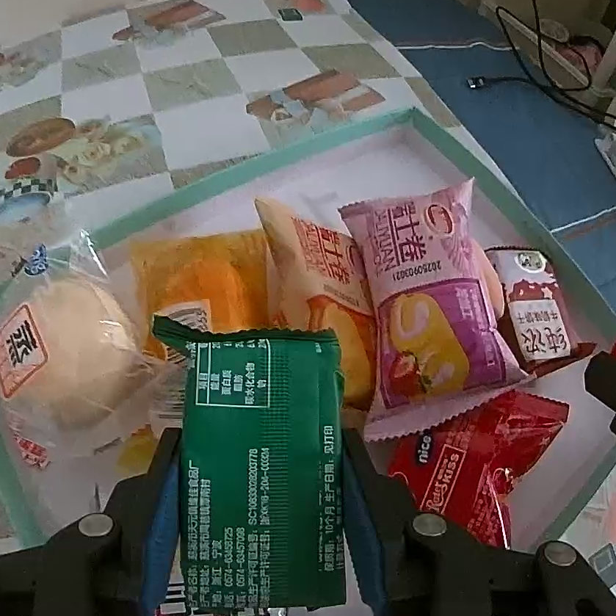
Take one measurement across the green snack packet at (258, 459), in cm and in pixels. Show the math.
Physical size ≈ 3.7 cm
Endpoints: (181, 464), (340, 455)
Size in the image = sqrt((340 - 181)^2 + (464 - 455)^2) = 159 px
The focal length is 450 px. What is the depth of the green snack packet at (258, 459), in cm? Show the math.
Depth = focal length * physical size / size in the image = 450 * 3.7 / 159 = 10.5 cm
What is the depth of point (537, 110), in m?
0.316
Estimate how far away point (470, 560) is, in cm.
6.4
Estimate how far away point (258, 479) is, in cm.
10.1
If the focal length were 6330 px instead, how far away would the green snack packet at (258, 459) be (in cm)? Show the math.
Depth = focal length * physical size / size in the image = 6330 * 3.7 / 159 = 147.3 cm
